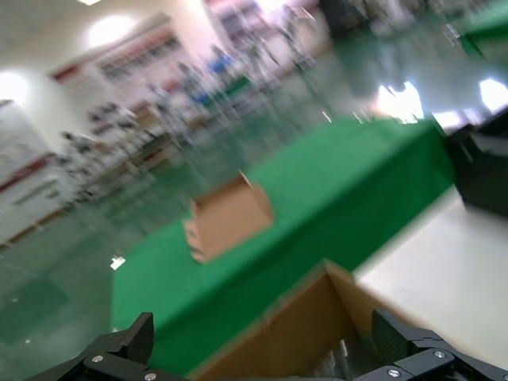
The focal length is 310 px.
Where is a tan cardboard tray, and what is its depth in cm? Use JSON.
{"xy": [228, 217], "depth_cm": 109.0}
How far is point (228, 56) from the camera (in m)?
7.05
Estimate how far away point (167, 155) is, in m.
6.91
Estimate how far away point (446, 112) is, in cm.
276.7
